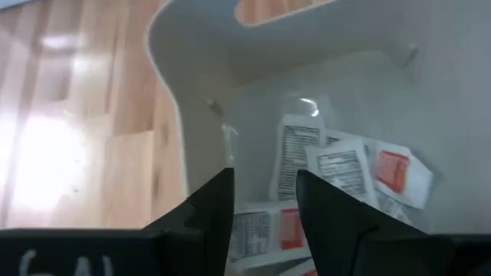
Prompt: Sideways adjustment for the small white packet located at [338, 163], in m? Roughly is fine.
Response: Estimate: 0.04 m to the right.

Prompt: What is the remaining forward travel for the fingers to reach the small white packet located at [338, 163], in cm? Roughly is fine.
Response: Around 4 cm to go.

